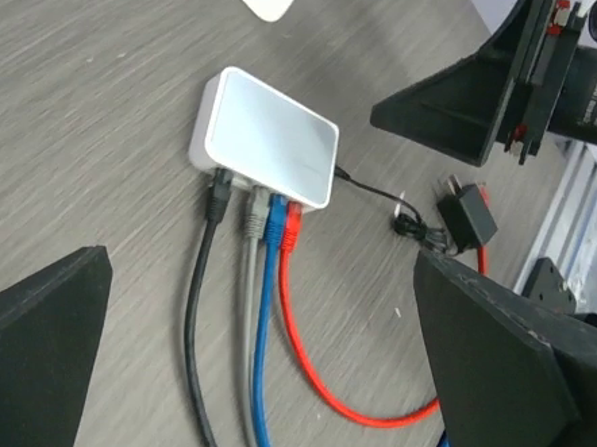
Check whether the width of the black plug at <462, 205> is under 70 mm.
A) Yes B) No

A)

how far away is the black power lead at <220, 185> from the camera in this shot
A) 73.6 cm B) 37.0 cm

B)

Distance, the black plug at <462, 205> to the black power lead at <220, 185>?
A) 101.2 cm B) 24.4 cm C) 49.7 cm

B)

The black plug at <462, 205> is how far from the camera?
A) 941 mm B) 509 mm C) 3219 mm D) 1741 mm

B)

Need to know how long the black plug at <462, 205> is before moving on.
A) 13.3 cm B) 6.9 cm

B)

